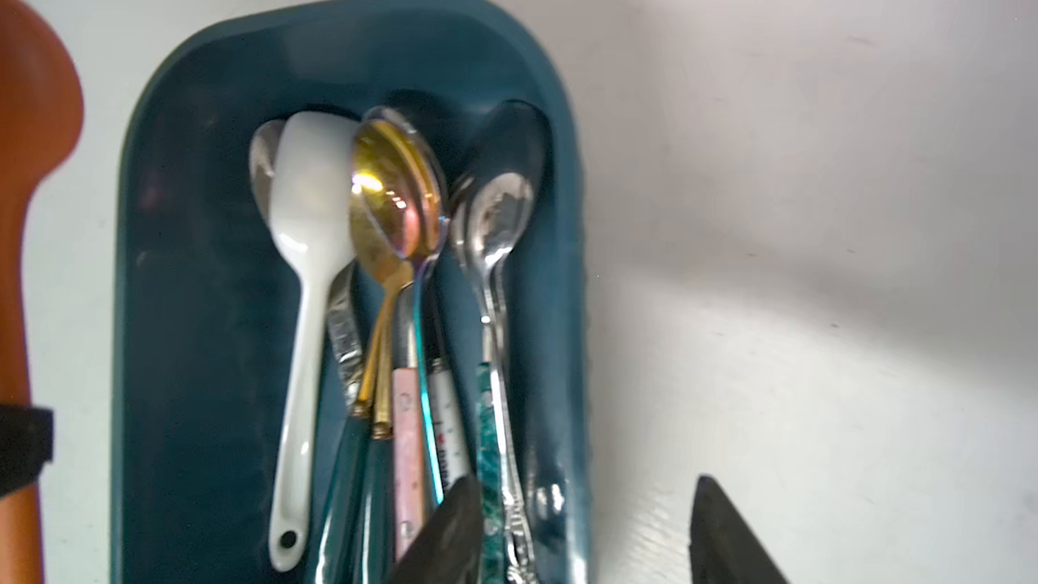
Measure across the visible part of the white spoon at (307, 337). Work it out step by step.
True size: about 18.0 cm
Edge pixels: (302, 552), (314, 112)
Size in the image = sqrt((314 - 302)^2 + (552 - 112)^2) = 440 px
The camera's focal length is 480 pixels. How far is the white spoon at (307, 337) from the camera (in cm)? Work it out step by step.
Distance from the camera = focal length * true size / size in the image = 480 * 18.0 / 440 = 19.6 cm
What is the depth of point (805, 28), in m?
0.174
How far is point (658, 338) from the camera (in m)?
0.183
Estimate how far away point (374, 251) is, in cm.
19.4
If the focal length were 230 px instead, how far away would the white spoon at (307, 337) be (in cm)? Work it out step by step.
Distance from the camera = focal length * true size / size in the image = 230 * 18.0 / 440 = 9.4 cm
